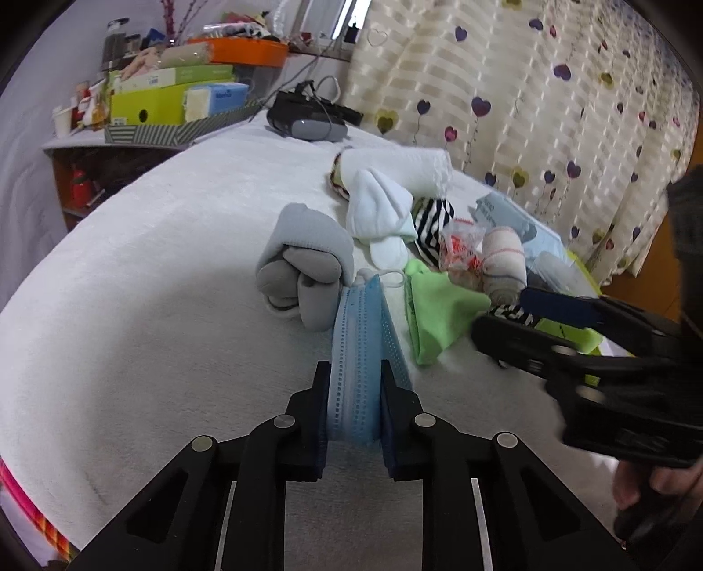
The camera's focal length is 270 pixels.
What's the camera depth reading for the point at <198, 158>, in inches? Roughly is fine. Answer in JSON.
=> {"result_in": 11}
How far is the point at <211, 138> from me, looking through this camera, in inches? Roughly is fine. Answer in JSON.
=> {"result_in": 13}
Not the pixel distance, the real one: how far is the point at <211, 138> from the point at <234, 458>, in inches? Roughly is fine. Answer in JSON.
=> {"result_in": 17}
